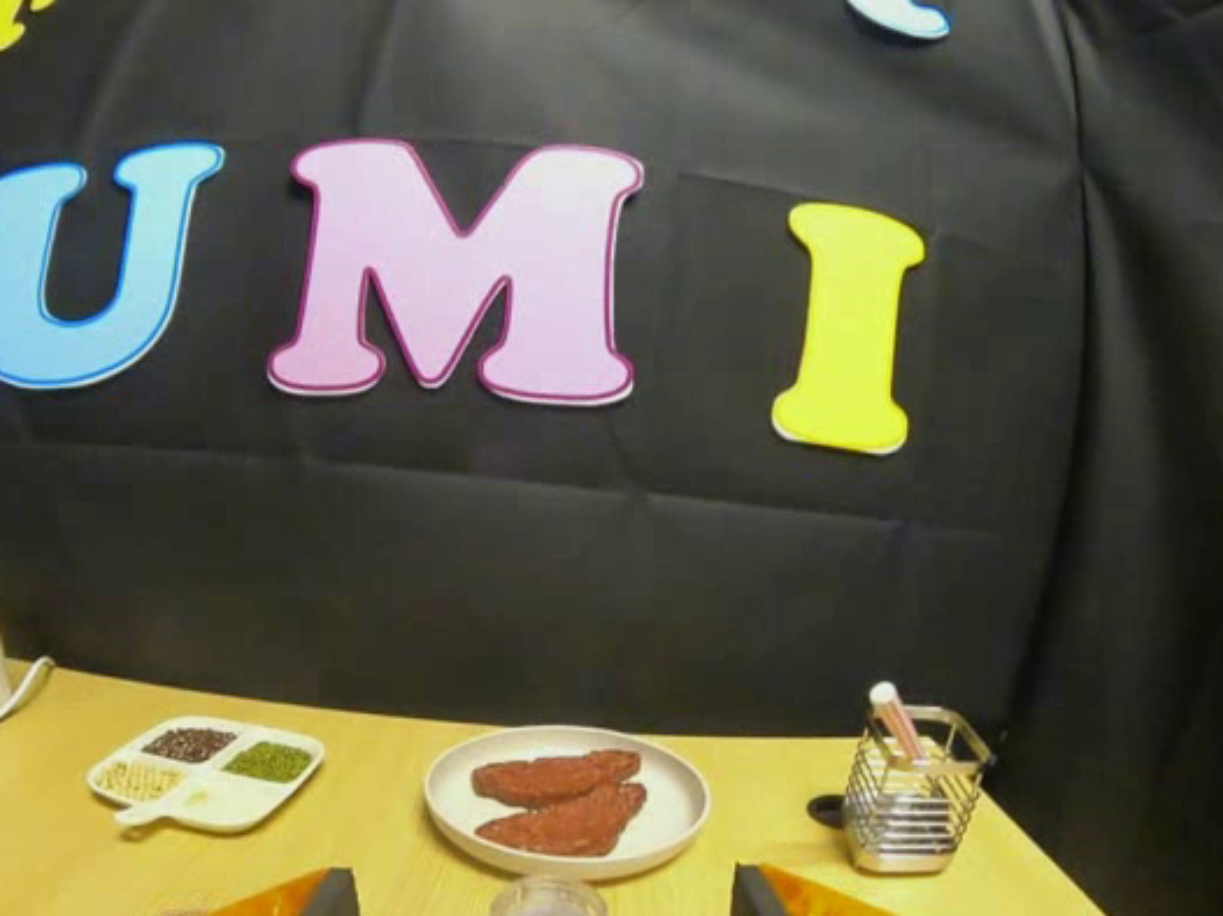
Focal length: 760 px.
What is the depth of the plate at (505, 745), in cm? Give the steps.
Actual span ≈ 20.0 cm
Edges: (423, 787), (705, 816)
Apparent span = √((705 - 423)² + (816 - 787)²) = 283 px
Depth = focal length × actual span / apparent span = 760 × 20.0 / 283 = 53.7 cm
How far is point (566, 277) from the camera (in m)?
0.685
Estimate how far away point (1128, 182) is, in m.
0.638
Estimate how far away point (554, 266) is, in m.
0.682
